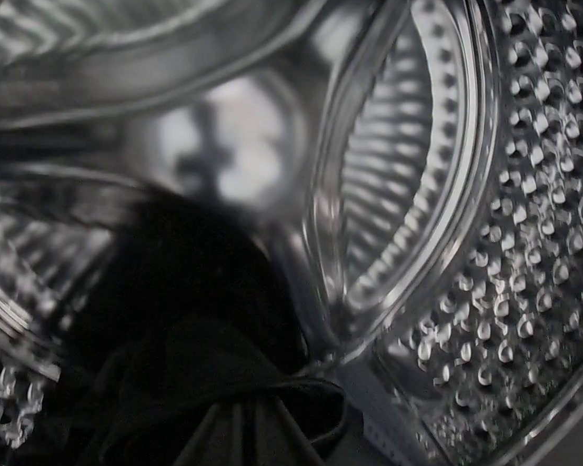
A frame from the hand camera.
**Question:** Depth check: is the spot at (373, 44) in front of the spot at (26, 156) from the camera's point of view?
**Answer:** nope

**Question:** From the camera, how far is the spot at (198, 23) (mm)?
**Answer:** 109 mm

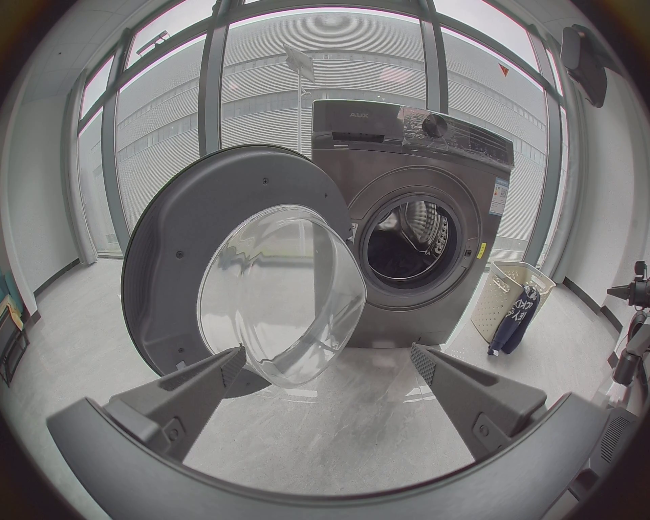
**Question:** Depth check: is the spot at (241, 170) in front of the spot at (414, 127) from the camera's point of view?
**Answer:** yep

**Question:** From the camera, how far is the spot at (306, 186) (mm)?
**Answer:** 259 mm

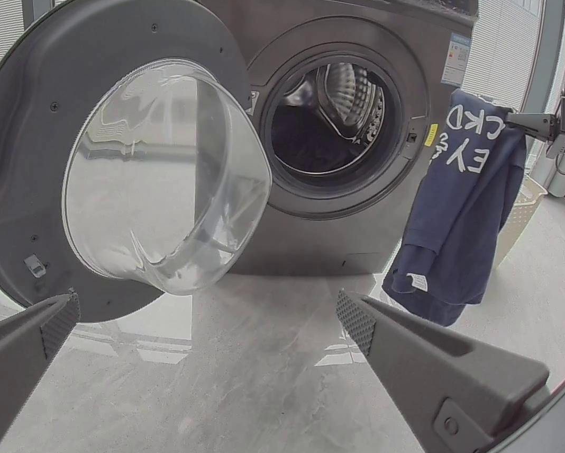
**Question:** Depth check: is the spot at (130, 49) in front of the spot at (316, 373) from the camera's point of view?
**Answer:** yep

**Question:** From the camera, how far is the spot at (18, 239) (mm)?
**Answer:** 167 mm

